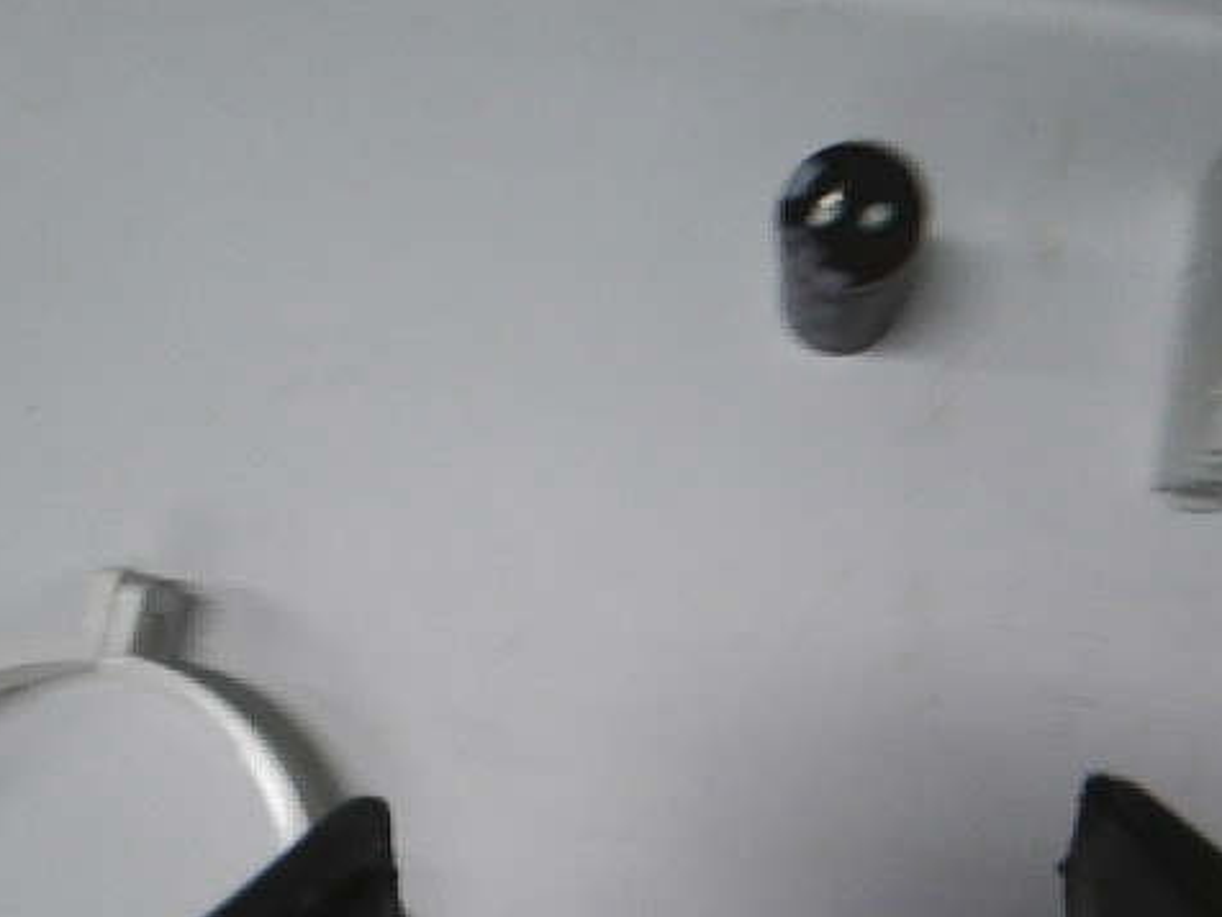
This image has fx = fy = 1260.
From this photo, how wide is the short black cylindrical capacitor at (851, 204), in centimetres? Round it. 3 cm.
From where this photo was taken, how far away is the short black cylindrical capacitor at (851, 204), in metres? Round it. 0.25 m.
